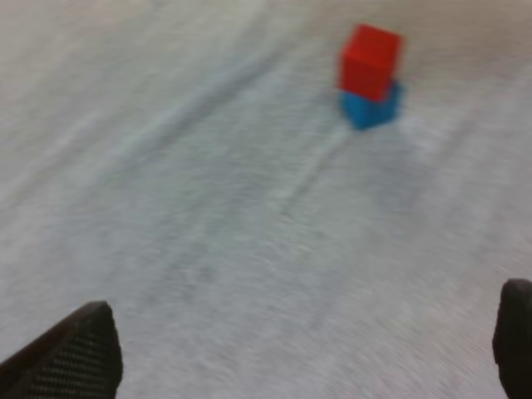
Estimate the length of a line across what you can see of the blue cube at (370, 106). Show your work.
Actual span: about 4.6 cm
Endpoints: (345, 111), (399, 101)
Span in the image = sqrt((399 - 345)^2 + (111 - 101)^2) = 55 px
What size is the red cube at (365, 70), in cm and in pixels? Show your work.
Actual span: about 5.1 cm
Endpoints: (359, 94), (378, 28)
Span in the image = sqrt((378 - 359)^2 + (94 - 28)^2) = 69 px
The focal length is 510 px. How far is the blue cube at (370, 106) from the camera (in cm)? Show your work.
Distance = focal length * actual span / span in the image = 510 * 4.6 / 55 = 42.7 cm
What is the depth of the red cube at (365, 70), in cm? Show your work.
Distance = focal length * actual span / span in the image = 510 * 5.1 / 69 = 37.7 cm
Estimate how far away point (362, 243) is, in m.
0.371
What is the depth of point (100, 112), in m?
0.430
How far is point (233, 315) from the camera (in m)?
0.337
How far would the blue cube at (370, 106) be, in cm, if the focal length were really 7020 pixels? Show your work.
Distance = focal length * actual span / span in the image = 7020 * 4.6 / 55 = 587.1 cm
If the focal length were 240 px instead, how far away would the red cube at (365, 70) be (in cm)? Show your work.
Distance = focal length * actual span / span in the image = 240 * 5.1 / 69 = 17.7 cm
